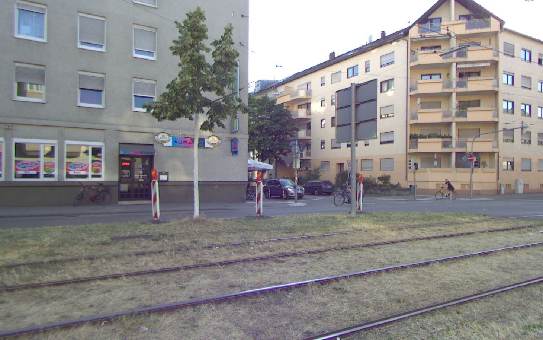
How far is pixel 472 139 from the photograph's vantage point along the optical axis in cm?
3433

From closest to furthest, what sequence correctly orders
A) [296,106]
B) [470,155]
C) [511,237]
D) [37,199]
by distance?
1. [511,237]
2. [37,199]
3. [470,155]
4. [296,106]

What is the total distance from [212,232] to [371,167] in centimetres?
3555

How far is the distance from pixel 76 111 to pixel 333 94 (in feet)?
41.1

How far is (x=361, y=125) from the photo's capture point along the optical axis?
1184 centimetres

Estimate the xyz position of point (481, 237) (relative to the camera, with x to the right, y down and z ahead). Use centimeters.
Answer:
(493, 151, 847)

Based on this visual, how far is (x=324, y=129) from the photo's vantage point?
49.0 metres

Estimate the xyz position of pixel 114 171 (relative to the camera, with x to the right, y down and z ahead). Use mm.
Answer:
(-7905, 74, 18663)

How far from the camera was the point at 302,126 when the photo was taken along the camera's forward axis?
5153 centimetres

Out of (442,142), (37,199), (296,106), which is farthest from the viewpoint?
(296,106)

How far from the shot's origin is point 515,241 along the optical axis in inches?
306

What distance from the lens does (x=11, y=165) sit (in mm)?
16648

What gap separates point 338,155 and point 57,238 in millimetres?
41335

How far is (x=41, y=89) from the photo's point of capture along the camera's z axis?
1720 cm

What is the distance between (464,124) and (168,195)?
30.5 meters

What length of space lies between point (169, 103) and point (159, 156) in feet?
37.5

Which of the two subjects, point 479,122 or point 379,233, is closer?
point 379,233

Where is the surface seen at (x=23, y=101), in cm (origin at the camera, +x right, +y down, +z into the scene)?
(-1117, -296, 1676)

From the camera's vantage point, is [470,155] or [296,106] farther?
[296,106]

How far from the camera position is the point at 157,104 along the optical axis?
9.00 metres

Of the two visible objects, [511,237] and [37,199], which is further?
[37,199]

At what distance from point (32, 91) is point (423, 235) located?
22.0 metres

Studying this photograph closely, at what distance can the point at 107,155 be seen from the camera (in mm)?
18479
